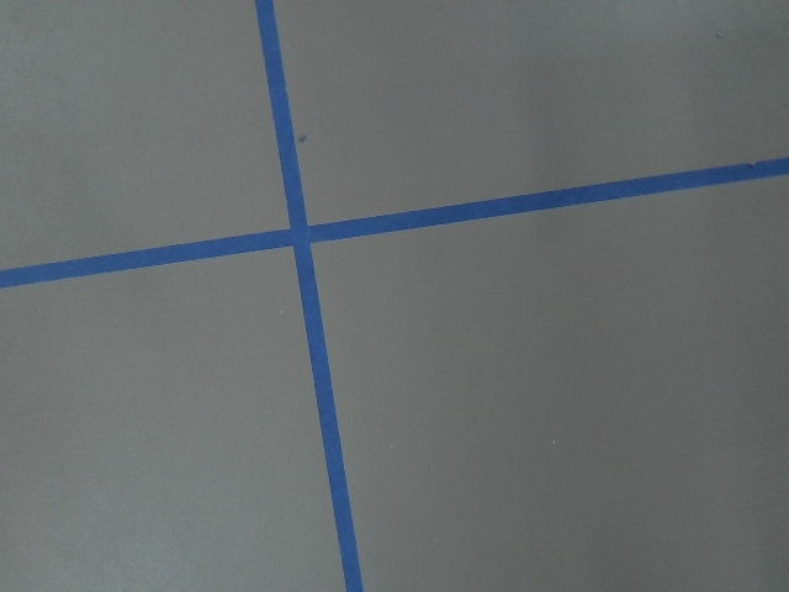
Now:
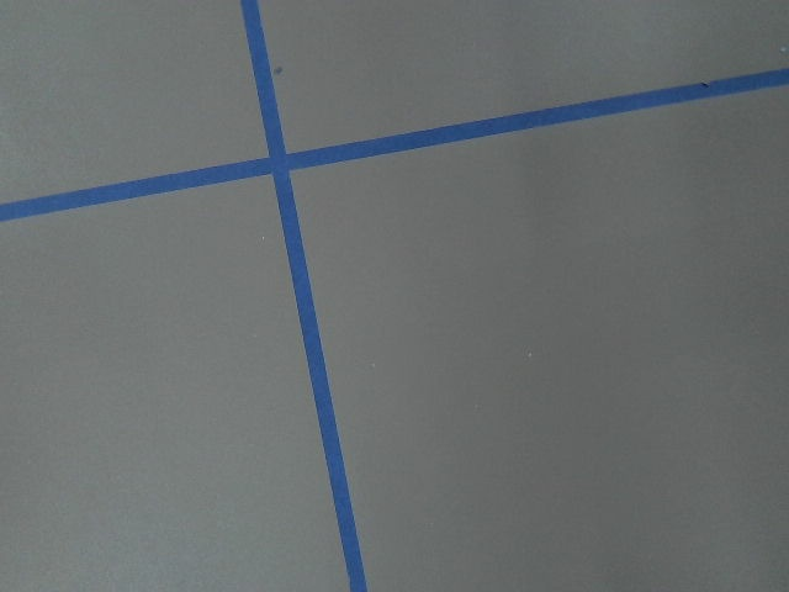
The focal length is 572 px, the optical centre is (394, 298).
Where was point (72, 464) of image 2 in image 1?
[78, 537]
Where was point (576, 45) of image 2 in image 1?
[615, 120]
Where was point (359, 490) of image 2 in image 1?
[371, 574]
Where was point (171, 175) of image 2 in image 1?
[189, 245]
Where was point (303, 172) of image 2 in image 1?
[325, 244]
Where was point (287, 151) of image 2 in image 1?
[309, 222]
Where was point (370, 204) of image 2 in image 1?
[393, 280]
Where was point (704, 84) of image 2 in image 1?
[749, 164]
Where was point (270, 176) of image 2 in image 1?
[291, 249]
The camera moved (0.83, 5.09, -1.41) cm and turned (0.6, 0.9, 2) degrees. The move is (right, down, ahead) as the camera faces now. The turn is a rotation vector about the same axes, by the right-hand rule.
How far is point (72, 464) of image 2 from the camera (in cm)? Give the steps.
In image 1: (78, 537)
Lens distortion: small
Corrected for the turn = (78, 537) rotated by (-0.6, -0.9, -2) degrees = (73, 557)
Shift in y = 557 - 464 = 93 px
Pixels from centre = 557 - 298 = 259 px
Depth = (focal length * move down - pixels from centre * move ahead) / shift = (572 * 5.09 - 259 * (-1.41)) / 93 = (2911.48 - (-365.19)) / 93 = 3276.67 / 93 = 35.2 cm
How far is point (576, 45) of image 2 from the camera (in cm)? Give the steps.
In image 1: (615, 120)
Lens distortion: small
Corrected for the turn = (615, 120) rotated by (-0.6, -0.9, -2) degrees = (598, 120)
Shift in y = 120 - 45 = 75 px
Pixels from centre = 120 - 298 = -178 px
Depth = (focal length * move down - pixels from centre * move ahead) / shift = (572 * 5.09 - (-178) * (-1.41)) / 75 = (2911.48 - 250.98) / 75 = 2660.5 / 75 = 35.5 cm
